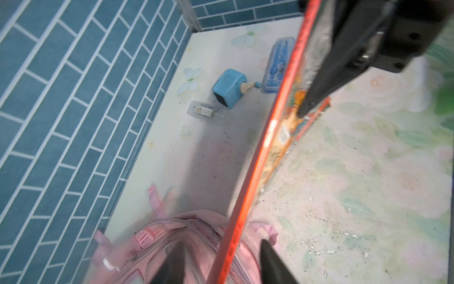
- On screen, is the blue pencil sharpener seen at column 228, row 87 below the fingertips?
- No
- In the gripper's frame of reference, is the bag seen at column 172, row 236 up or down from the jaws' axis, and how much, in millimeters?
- Down by 218 mm
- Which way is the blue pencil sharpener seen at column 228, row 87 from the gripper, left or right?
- Right
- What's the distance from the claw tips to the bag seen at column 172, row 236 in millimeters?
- 300 mm
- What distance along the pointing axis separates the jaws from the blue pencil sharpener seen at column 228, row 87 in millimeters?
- 380 mm
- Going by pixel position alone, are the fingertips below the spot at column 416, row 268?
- No
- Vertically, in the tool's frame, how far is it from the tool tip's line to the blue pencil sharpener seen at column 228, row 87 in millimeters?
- Up by 48 mm
